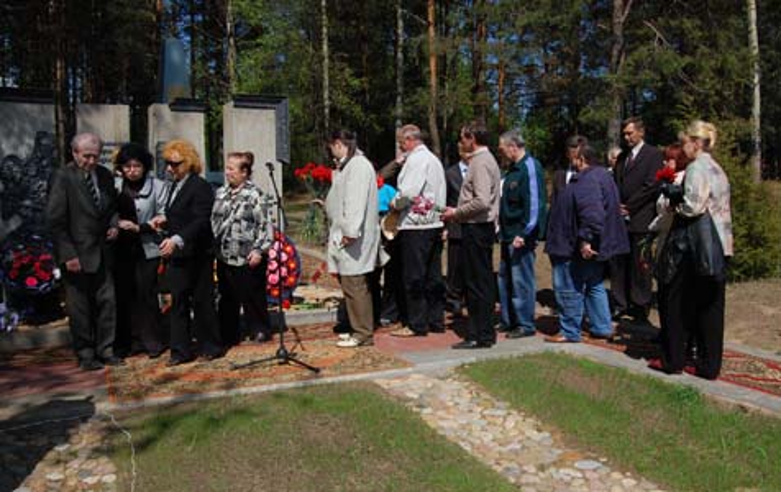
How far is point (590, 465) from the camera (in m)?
3.89
